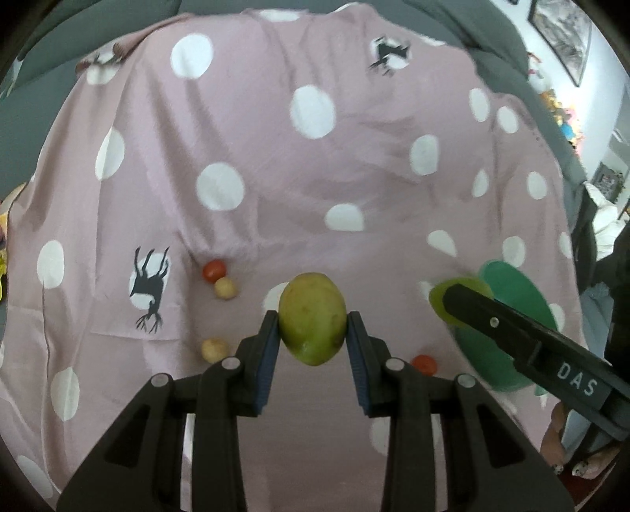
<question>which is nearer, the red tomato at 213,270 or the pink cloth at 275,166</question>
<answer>The red tomato is closer to the camera.</answer>
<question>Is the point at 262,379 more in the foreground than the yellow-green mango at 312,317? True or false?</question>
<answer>True.</answer>
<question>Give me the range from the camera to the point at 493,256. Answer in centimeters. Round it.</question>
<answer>About 42 cm from the camera.</answer>
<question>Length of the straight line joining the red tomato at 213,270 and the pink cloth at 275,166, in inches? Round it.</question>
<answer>Somewhere around 6 in.</answer>
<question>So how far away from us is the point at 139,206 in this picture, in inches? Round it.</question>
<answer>Depth: 9 in.</answer>
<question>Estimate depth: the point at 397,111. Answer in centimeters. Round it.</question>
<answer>Approximately 29 cm.</answer>
